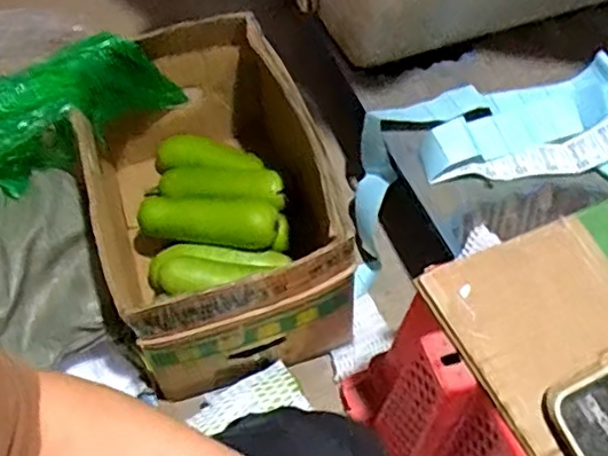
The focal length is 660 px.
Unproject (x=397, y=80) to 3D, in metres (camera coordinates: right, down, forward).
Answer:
(0.136, -0.220, 1.002)

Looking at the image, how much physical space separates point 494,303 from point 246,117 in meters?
0.565

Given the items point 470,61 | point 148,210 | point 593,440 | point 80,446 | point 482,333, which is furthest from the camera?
point 470,61

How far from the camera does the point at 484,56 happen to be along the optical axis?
102.7 centimetres

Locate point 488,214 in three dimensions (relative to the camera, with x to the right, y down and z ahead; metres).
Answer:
(0.235, -0.018, 0.892)

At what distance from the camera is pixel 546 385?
57.8 cm

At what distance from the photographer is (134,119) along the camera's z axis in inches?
39.62

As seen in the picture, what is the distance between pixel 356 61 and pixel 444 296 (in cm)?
52.3

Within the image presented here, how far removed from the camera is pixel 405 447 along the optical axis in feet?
2.350

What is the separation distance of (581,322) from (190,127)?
659 millimetres

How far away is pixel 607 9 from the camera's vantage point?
1.082 metres

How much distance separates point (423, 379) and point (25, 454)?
37.3cm

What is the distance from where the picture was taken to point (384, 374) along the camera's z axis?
2.700 feet

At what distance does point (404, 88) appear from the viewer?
0.991 meters

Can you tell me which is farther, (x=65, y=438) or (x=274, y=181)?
(x=274, y=181)

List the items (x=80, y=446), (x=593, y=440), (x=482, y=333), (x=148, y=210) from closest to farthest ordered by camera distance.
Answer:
(x=80, y=446)
(x=593, y=440)
(x=482, y=333)
(x=148, y=210)

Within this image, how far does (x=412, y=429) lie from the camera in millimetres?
679

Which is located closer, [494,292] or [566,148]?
[494,292]

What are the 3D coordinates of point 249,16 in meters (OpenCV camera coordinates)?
(-0.078, -0.293, 0.906)

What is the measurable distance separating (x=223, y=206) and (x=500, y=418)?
1.571 feet

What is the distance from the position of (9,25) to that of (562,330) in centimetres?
105.2

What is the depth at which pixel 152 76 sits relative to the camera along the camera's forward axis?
93.1cm

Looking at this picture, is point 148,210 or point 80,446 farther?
point 148,210
